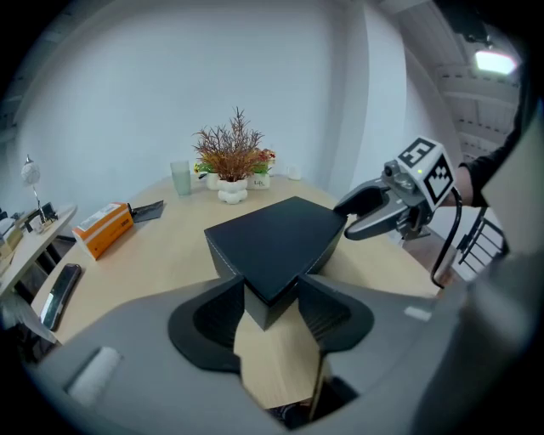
<question>closest to cam between the spot at pixel (339, 288) and the box at (277, 238)?
A. the spot at pixel (339, 288)
B. the box at (277, 238)</question>
<answer>A</answer>
<question>closest to cam between the spot at pixel (183, 121) and the spot at pixel (337, 128)?
A. the spot at pixel (337, 128)
B. the spot at pixel (183, 121)</question>
<answer>B</answer>
<question>What's the depth to the spot at pixel (284, 134)?
A. 84.8 cm
B. 124.7 cm</question>
<answer>A</answer>
<question>In this picture, how far from the camera is the spot at pixel (290, 123)?
A. 150.2 cm
B. 81.6 cm</question>
<answer>B</answer>
<question>What's the camera's distance to the spot at pixel (177, 147)?
A. 37.7 cm
B. 70.5 cm</question>
<answer>B</answer>
